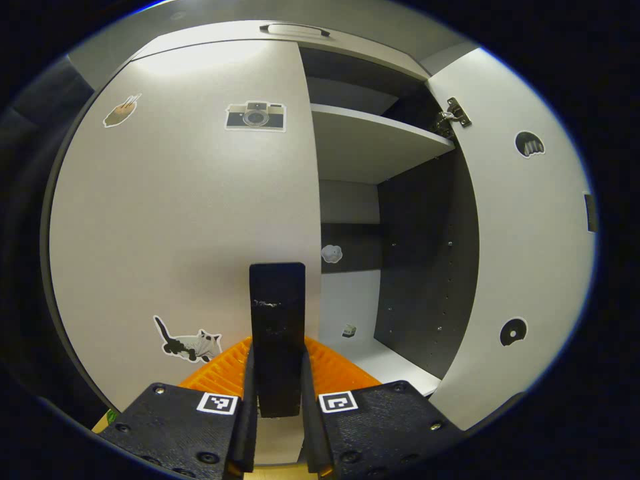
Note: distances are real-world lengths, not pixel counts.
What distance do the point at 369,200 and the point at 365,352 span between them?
1.290ft

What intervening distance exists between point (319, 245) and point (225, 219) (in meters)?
0.07

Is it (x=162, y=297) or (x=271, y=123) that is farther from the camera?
(x=271, y=123)

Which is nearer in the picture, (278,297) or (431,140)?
(278,297)

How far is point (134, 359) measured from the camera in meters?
0.10

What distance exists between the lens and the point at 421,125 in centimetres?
29.7

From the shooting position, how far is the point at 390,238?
1.500 ft

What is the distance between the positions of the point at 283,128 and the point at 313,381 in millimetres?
188

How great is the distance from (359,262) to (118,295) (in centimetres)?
44.6

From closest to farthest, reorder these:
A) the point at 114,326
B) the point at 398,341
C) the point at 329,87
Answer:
the point at 114,326 < the point at 329,87 < the point at 398,341

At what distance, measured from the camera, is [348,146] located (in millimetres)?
282

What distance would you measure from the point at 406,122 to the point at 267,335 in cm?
44.4

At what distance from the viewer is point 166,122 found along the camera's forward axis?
0.371 feet

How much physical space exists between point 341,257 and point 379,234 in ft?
0.36

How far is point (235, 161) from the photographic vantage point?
131mm

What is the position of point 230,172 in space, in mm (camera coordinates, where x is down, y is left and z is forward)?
(-53, 59, 130)

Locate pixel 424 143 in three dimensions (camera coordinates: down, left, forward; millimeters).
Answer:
(-154, -159, 254)

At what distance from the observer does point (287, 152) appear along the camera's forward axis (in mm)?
143

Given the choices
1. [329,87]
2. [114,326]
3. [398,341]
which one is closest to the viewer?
[114,326]

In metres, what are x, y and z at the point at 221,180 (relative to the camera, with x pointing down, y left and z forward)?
(-0.047, 0.065, 0.127)

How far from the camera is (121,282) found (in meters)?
0.10

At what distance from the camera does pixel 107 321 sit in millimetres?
91

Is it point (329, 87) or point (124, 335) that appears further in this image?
point (329, 87)
